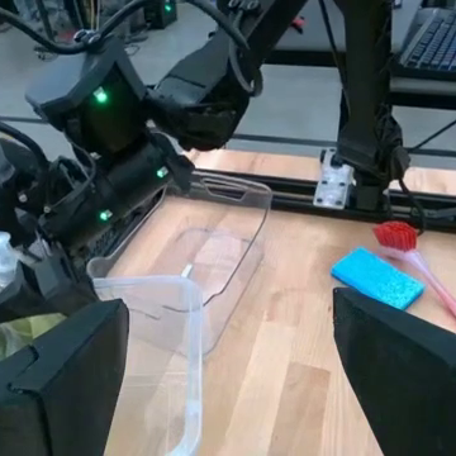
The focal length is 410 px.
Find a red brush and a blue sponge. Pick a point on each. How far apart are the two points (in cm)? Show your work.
Red brush: at (394, 233), depth ~ 58.7 cm
Blue sponge: at (364, 271), depth ~ 56.9 cm
Gap across the image ~ 7.4 cm
Depth gap = 58.7 - 56.9 = 1.8 cm
Total distance = sqrt(gap across the image**2 + depth gap**2) = sqrt(7.4**2 + 1.8**2) = 7.6 cm
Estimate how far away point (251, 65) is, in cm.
35.0
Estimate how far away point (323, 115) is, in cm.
278.9
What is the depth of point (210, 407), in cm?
46.5
